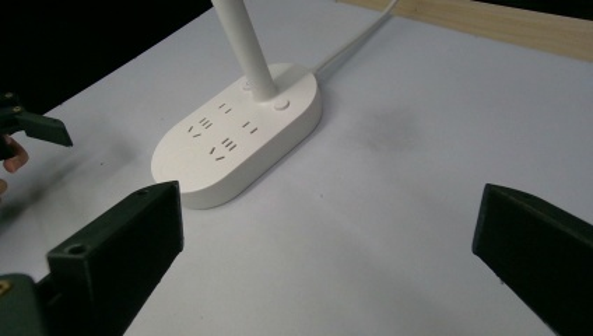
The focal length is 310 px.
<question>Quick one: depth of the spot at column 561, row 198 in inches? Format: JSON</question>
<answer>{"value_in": 7.9}</answer>
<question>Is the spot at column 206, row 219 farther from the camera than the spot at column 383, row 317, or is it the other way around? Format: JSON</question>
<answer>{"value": "spot at column 206, row 219"}</answer>
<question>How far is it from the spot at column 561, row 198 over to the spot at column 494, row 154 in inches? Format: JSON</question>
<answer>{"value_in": 2.0}</answer>
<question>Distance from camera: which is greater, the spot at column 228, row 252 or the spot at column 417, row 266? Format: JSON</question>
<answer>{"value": "spot at column 228, row 252"}</answer>
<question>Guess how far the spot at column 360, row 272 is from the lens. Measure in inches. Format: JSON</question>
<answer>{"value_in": 8.2}</answer>
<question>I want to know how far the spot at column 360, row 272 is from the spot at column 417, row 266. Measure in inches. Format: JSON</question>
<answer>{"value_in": 1.5}</answer>
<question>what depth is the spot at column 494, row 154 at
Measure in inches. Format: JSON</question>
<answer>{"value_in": 9.1}</answer>
